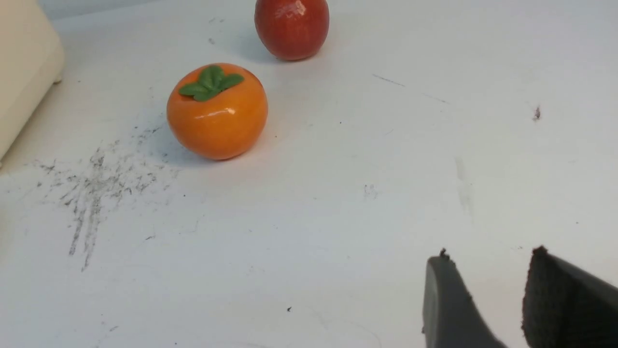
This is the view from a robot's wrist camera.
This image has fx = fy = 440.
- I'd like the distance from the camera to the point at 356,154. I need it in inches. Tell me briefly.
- The point at 356,154 has a depth from the camera of 13.7 inches.
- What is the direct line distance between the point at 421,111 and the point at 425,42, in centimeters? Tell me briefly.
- From the point at 421,111 to the point at 425,42 it is 12.7 centimeters.
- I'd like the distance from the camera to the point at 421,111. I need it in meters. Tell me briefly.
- The estimated depth of the point at 421,111 from the camera is 0.375 meters.
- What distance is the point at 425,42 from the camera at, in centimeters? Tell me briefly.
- Relative to the camera, the point at 425,42 sits at a depth of 46.3 centimeters.
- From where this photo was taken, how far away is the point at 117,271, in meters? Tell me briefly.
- In this image, the depth of the point at 117,271 is roughly 0.299 meters.
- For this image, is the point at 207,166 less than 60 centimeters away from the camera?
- Yep.
